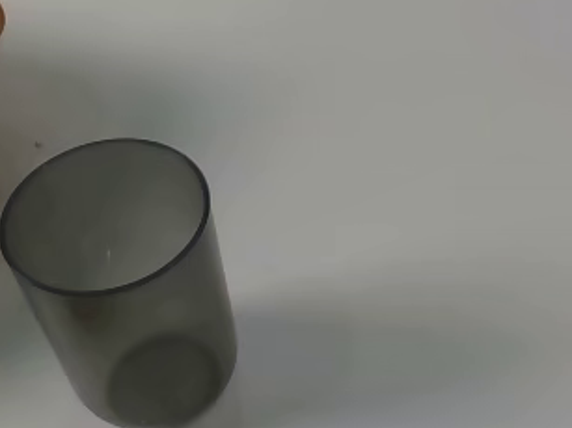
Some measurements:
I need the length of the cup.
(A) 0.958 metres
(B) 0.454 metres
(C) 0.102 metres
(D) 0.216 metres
(C)
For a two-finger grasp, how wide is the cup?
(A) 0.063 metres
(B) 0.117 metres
(A)
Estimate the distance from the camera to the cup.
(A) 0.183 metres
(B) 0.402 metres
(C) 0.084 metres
(B)
